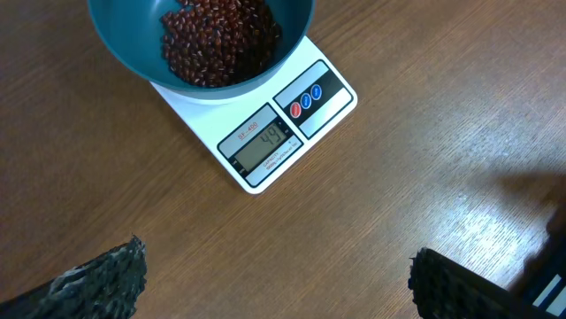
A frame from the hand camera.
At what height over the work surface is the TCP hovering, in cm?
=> 20.1 centimeters
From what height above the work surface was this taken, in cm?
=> 30.0 centimeters
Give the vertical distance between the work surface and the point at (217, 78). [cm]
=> 4.3 centimeters
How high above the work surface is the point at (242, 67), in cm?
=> 4.4 centimeters
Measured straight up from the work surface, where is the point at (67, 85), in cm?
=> 0.0 centimeters
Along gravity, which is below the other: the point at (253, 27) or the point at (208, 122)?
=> The point at (208, 122)
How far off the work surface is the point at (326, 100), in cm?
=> 1.8 centimeters
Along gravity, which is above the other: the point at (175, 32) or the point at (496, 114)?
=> The point at (175, 32)
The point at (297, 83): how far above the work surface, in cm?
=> 2.2 centimeters
